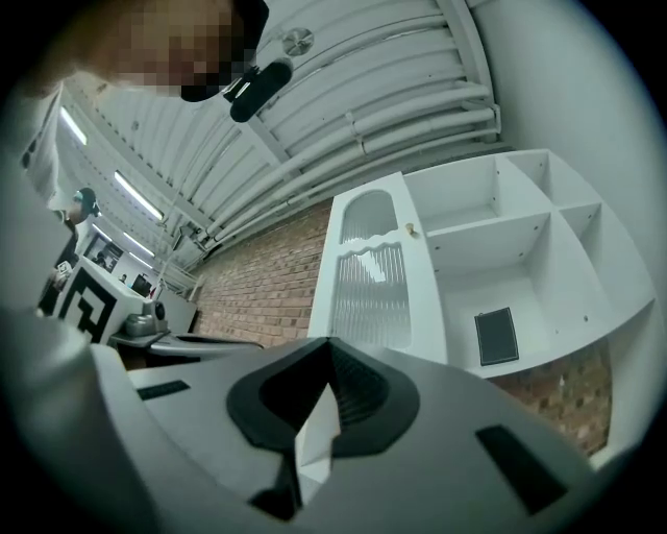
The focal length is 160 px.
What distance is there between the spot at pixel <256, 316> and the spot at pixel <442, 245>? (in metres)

about 1.116 metres

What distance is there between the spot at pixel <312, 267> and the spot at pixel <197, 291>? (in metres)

about 2.357 metres

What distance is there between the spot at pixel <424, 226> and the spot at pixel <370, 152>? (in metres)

about 0.715 metres

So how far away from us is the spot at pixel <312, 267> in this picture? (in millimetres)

about 986 millimetres

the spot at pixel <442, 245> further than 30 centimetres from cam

yep

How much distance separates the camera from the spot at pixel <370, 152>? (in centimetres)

about 97.1 centimetres

